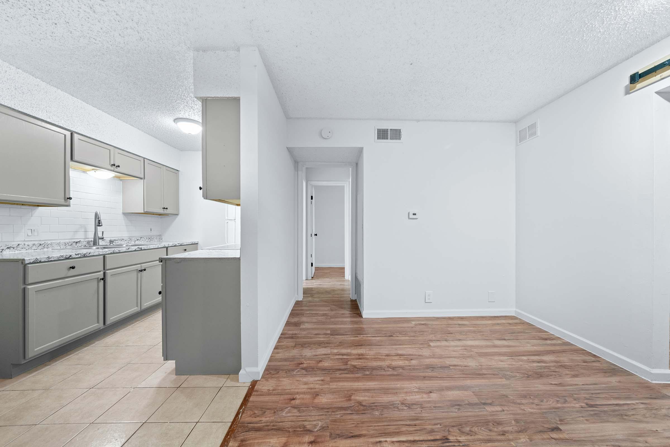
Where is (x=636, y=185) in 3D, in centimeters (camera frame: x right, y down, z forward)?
(235, -30, 207)

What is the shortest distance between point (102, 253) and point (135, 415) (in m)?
1.78

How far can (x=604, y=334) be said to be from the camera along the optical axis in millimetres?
2285

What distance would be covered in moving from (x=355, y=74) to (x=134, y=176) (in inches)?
126

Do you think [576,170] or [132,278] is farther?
[132,278]

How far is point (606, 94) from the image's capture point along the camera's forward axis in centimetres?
229

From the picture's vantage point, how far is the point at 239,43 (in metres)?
1.98

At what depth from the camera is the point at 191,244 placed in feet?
14.0

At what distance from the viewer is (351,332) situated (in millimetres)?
2855

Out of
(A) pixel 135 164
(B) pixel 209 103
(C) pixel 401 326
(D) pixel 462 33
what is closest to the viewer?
(D) pixel 462 33

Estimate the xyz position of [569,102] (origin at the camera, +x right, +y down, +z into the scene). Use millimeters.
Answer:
(2312, -1194, 2623)

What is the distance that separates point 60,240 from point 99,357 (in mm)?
1475

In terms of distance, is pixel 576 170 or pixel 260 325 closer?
pixel 260 325

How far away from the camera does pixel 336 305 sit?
3.86 meters

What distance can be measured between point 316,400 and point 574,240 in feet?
9.06

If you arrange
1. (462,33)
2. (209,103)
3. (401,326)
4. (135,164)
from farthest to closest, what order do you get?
(135,164) → (401,326) → (209,103) → (462,33)

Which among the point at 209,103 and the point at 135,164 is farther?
the point at 135,164

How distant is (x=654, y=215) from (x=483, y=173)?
1.61 metres

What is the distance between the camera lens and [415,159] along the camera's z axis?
11.0ft

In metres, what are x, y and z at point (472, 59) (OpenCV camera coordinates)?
(1.11, -1.32, 2.14)

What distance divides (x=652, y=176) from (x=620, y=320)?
1.16 metres

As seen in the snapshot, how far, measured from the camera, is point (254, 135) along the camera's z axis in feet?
6.44

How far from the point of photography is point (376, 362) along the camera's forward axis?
222cm
